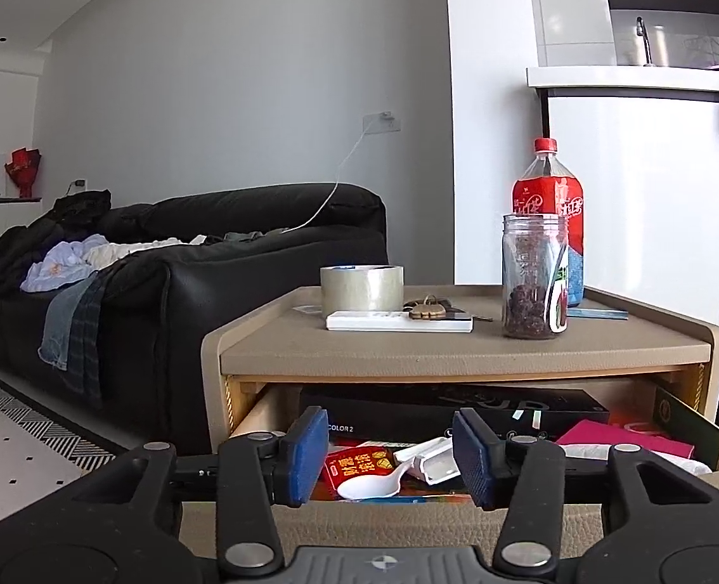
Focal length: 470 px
Question: How far would I have to move to get from the red bottle near 553,192 to the white spoon near 370,487 in a straight line in mm?
Answer: 412

Question: please estimate depth for the red bottle near 553,192
I need it in mm.
Answer: 532

Question: How much more depth does the white counter near 630,80 have than the white flat box near 399,321 in mm?
Answer: 484

Question: Range to the white spoon near 370,487 in mm?
Answer: 300

